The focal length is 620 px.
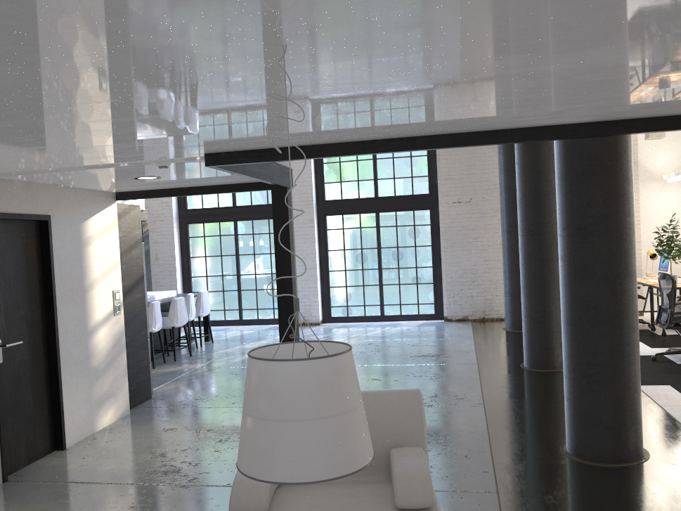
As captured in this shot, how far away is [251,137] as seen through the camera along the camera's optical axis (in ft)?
11.7

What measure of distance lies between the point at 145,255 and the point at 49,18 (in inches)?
383

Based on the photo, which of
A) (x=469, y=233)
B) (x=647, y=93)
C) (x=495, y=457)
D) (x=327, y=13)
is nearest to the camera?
(x=327, y=13)

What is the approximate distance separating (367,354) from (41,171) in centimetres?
559

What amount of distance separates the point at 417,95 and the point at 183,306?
24.4 feet

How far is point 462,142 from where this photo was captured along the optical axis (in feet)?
12.4

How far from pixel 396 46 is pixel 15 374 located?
4306mm

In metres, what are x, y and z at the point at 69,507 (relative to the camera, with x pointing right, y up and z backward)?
(-1.80, -1.67, -4.11)

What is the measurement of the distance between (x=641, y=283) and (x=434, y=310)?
12.7 ft

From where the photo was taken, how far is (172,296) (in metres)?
10.7

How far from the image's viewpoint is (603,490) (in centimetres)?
393

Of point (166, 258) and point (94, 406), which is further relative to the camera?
point (166, 258)

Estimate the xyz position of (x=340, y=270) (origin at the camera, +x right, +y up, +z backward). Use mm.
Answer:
(0, -317, -12746)

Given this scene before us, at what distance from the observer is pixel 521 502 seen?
382 cm

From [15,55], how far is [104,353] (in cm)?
460

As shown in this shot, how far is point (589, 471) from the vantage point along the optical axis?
13.9 ft

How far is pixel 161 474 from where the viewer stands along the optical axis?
463cm

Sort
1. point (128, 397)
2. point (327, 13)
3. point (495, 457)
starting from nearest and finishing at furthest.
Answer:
1. point (327, 13)
2. point (495, 457)
3. point (128, 397)

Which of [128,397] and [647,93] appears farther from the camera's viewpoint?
[128,397]

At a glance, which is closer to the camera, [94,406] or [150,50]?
[150,50]

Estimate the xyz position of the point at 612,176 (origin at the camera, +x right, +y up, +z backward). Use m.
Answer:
(1.88, 0.55, -4.32)

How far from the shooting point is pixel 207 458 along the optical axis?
16.2 feet

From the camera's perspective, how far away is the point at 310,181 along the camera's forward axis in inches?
492
